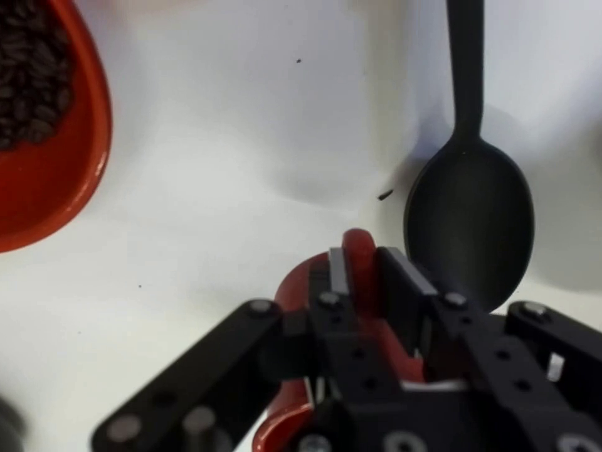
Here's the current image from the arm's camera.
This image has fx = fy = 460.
> Please give distance of the surface at x=351, y=346 from the wide red bowl near x=27, y=210. Use centimeters.
It's about 17.6 centimetres.
> Guess how far the surface at x=401, y=22 is from the lens. Use centimeters.
About 21.7 centimetres.
> Which is more close to camera, the black spoon near x=469, y=220 or the wide red bowl near x=27, y=210?
The wide red bowl is closer to the camera.
> Is the distance from the camera to the surface at x=380, y=390 greater than the distance to the surface at x=260, y=49?
No.
